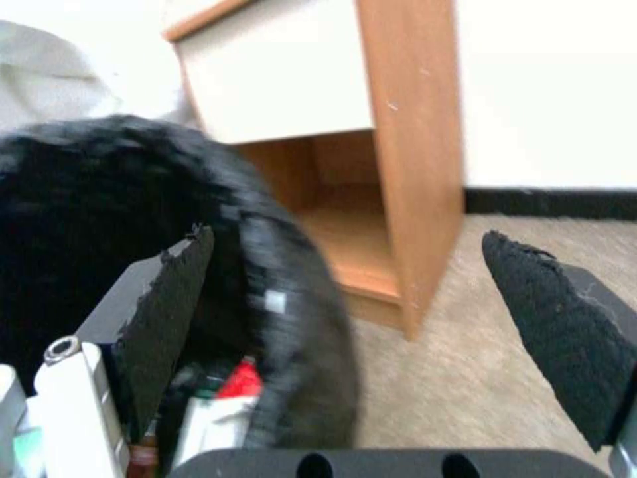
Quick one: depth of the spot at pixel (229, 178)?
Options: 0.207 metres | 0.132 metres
0.207 metres
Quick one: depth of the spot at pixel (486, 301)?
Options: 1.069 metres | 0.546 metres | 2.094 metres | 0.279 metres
0.546 metres
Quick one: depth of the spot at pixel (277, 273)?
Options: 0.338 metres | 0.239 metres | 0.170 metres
0.170 metres
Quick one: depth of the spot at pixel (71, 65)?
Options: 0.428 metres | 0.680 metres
0.428 metres
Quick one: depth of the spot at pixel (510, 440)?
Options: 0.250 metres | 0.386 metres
0.386 metres
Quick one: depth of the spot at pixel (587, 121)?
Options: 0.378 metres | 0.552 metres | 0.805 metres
0.552 metres
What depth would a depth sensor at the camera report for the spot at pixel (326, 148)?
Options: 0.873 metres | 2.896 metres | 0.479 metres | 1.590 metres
0.873 metres
